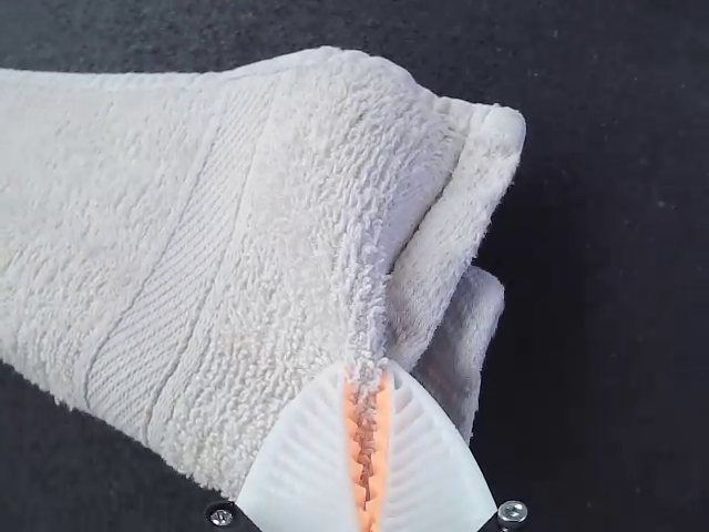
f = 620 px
Query: distance camera the surface at (582, 38)
In cm, please. Answer in a sentence.
Result: I'd say 17 cm.
Query: distance camera the surface at (634, 387)
In cm, please. Answer in a sentence.
Result: I'd say 14 cm.
Query: distance camera the surface at (650, 77)
In cm, please. Answer in a sentence.
Result: I'd say 16 cm.
Query: distance camera the surface at (86, 442)
In cm, please. Answer in a sentence.
Result: I'd say 18 cm.
